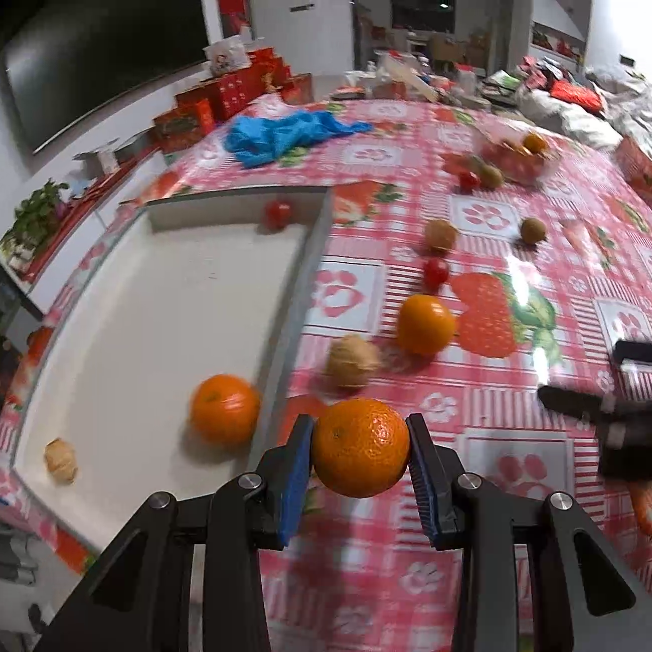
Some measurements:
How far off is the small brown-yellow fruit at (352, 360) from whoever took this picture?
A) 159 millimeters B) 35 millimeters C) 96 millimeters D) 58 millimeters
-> A
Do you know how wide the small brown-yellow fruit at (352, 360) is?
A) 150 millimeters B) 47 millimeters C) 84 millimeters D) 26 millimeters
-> D
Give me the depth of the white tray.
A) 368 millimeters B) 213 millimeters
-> B
